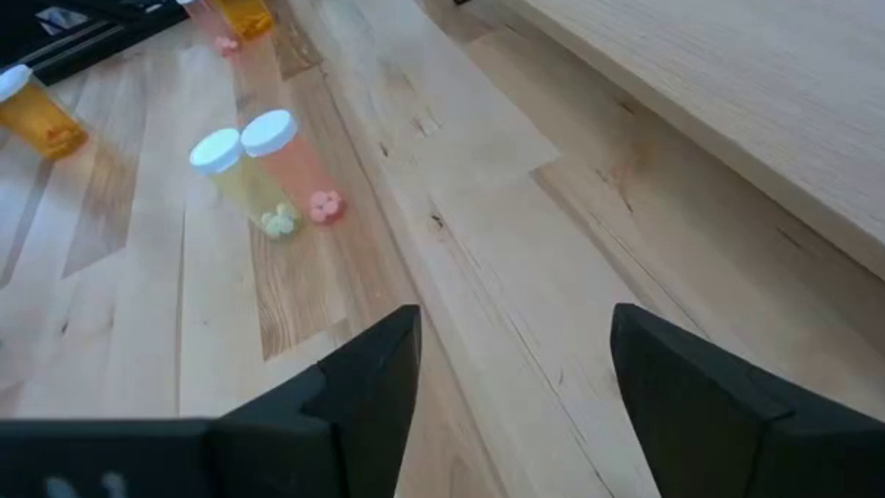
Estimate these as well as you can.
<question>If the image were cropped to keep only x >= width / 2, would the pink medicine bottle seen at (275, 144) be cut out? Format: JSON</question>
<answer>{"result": "yes"}</answer>
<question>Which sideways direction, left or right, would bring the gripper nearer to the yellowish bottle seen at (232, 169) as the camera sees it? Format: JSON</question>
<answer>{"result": "left"}</answer>
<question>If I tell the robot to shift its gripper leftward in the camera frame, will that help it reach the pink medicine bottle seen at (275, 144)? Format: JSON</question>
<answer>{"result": "yes"}</answer>
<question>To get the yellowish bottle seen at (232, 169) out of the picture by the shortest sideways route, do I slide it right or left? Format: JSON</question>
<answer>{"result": "left"}</answer>
